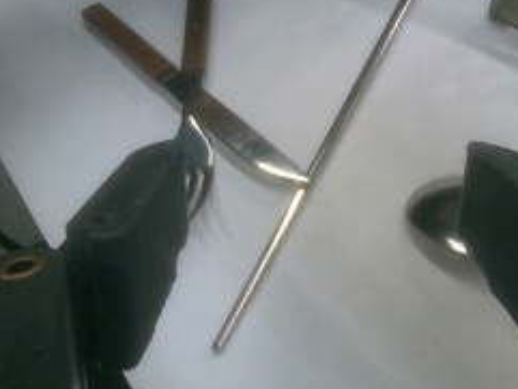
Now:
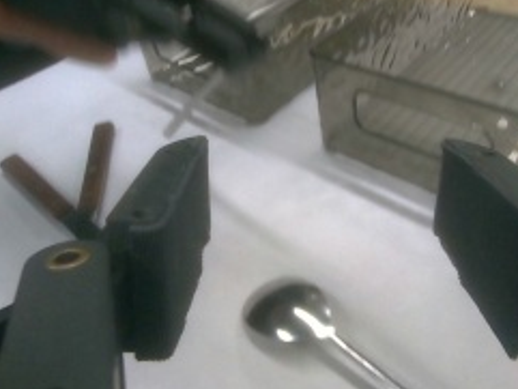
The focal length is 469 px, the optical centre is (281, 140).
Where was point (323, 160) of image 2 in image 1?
[489, 35]
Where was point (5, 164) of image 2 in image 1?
[88, 14]
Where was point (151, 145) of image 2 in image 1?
[259, 2]
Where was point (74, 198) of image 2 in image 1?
[175, 58]
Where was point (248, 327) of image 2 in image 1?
[413, 229]
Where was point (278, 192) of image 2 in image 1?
[433, 70]
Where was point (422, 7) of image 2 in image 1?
out of view
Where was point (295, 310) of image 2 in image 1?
hidden
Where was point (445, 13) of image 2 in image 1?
out of view
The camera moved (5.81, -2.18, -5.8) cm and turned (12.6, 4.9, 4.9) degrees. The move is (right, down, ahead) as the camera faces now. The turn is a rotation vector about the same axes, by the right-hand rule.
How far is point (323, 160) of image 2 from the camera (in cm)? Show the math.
Match in image 1: (489, 35)
Lens distortion: small
Without the rotation = (489, 35) rotated by (-12.6, -4.9, -4.9) degrees = (433, 127)
Shift in x = 433 - 323 = 110 px
Pixels from centre = 433 - 281 = 152 px
Depth = (focal length × move right - pixels from centre × move ahead) / shift = (469 × 5.81 - 152 × (-5.8)) / 110 = (2724.89 - (-881.6)) / 110 = 3606.49 / 110 = 32.8 cm
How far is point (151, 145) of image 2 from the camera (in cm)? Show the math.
Match in image 1: (259, 2)
Lens distortion: small
Without the rotation = (259, 2) rotated by (-12.6, -4.9, -4.9) degrees = (213, 112)
Shift in x = 213 - 151 = 62 px
Pixels from centre = 213 - 281 = -68 px
Depth = (focal length × move right - pixels from centre × move ahead) / shift = (469 × 5.81 - (-68) × (-5.8)) / 62 = (2724.89 - 394.4) / 62 = 2330.49 / 62 = 37.6 cm
